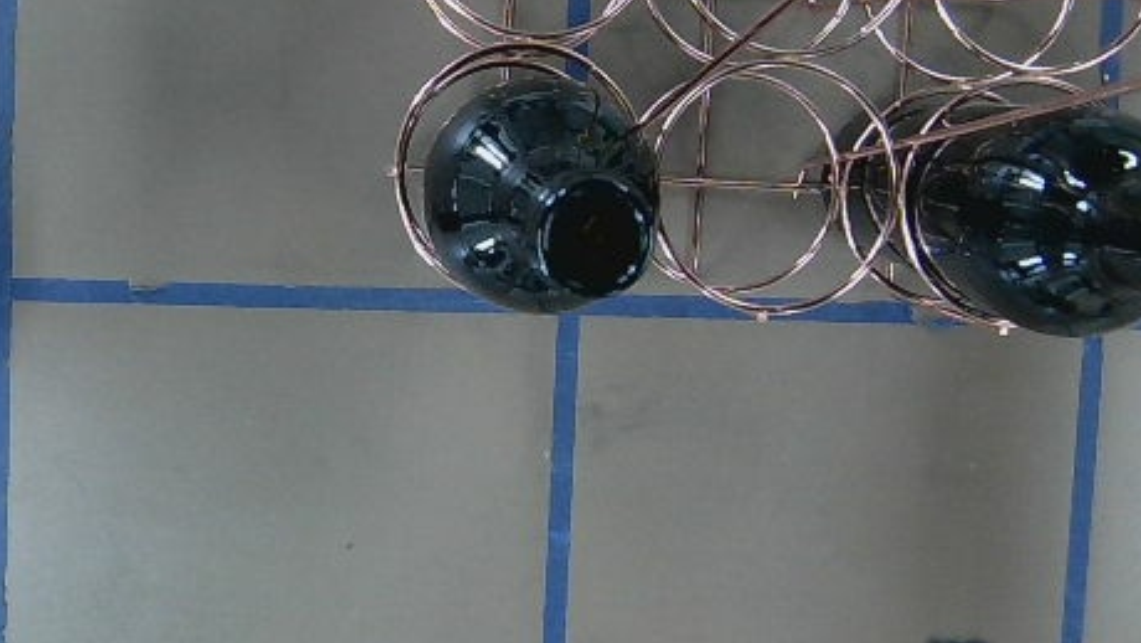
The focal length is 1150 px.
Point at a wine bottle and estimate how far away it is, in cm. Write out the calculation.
Position in the image: (504, 160)
Edges: (540, 78), (540, 311)
Apparent size = 311 − 78 = 233 px
Physical size ≈ 6.9 cm
Distance from the camera = focal length × physical size ÷ apparent size = 1150 × 6.9 ÷ 233 = 34.1 cm
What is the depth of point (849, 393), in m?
0.507
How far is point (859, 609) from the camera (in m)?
0.513
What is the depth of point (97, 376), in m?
0.490
